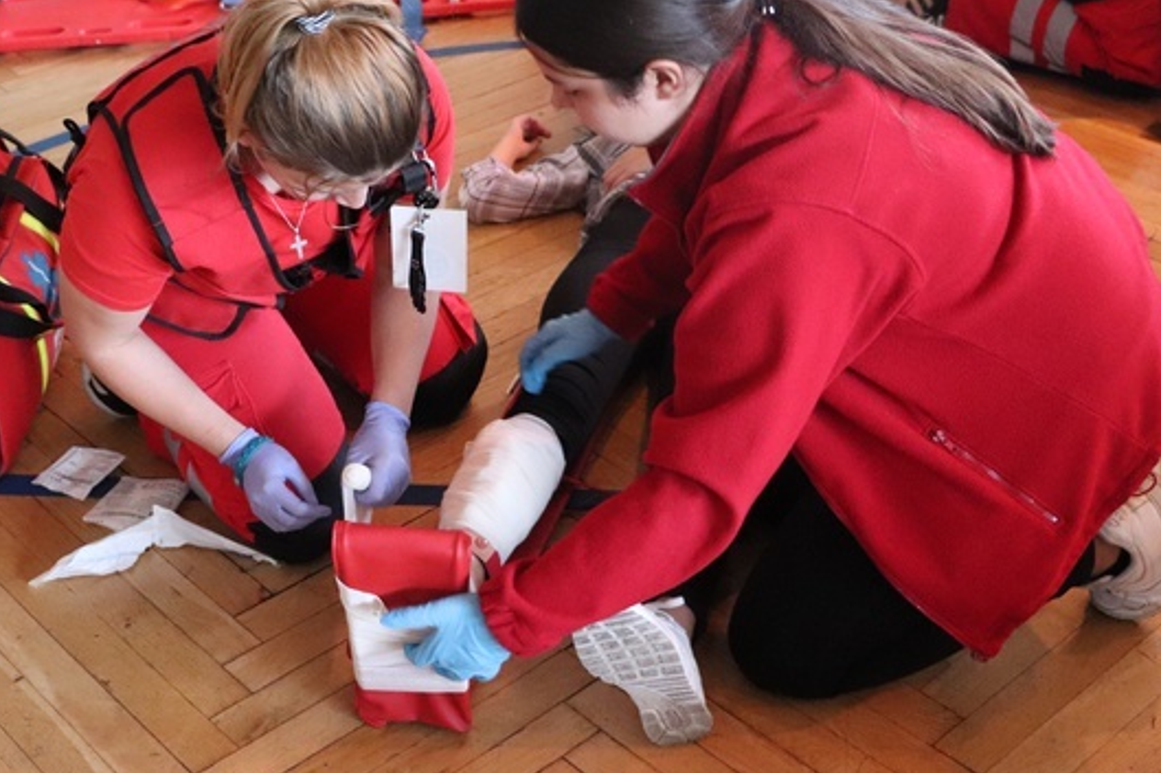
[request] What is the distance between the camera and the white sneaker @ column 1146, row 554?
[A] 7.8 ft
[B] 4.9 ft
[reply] A
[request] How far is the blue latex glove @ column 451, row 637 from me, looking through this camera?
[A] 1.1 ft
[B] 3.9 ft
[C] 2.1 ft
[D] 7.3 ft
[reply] D
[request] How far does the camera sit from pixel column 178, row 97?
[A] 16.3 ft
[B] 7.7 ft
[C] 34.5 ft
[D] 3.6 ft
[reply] B
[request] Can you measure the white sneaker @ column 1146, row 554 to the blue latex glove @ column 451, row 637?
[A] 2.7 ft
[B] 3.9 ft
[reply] A
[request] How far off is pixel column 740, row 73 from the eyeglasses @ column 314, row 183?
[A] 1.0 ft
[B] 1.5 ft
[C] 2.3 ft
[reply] B
